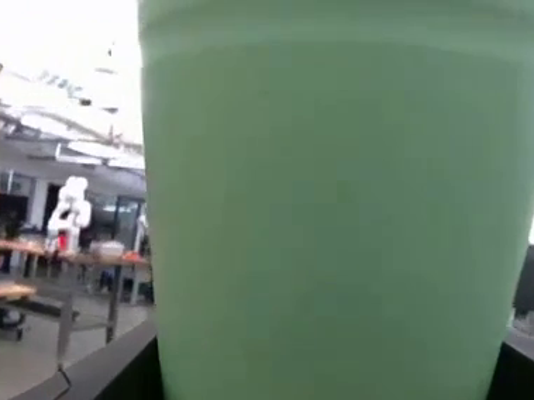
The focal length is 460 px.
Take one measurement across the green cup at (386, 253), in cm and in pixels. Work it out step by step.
Real size ~ 5.9 cm
Edge pixels: (154, 253), (524, 253)
Size in the image = 524 - 154 = 370 px
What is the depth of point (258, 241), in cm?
6.2
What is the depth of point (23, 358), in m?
3.850
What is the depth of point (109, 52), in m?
4.677
